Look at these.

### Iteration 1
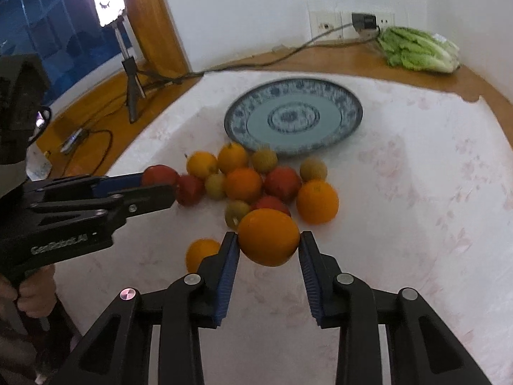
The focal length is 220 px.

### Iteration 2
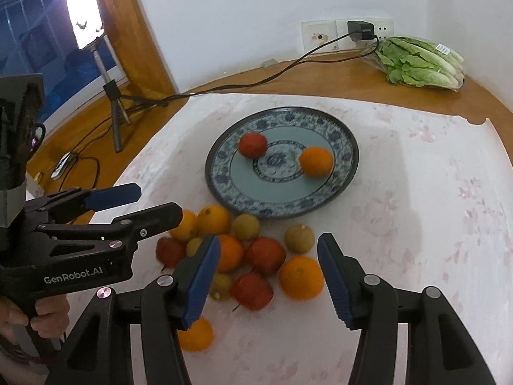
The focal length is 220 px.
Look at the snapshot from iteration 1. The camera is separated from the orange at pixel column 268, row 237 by 10.6 cm.
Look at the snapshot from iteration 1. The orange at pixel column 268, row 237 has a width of 3.3 cm.
